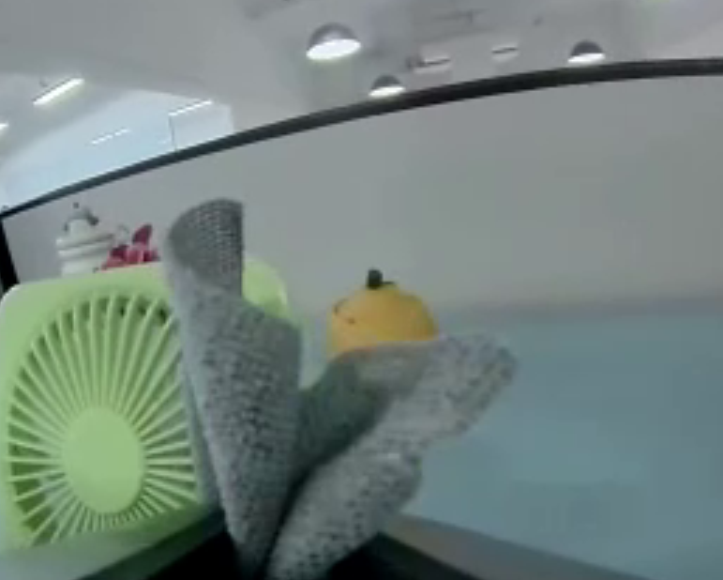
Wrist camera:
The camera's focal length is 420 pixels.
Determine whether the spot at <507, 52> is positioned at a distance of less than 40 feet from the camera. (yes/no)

yes

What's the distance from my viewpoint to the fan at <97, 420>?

0.4 feet

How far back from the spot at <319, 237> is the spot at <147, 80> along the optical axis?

9.7 feet

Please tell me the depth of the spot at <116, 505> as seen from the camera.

0.4 feet

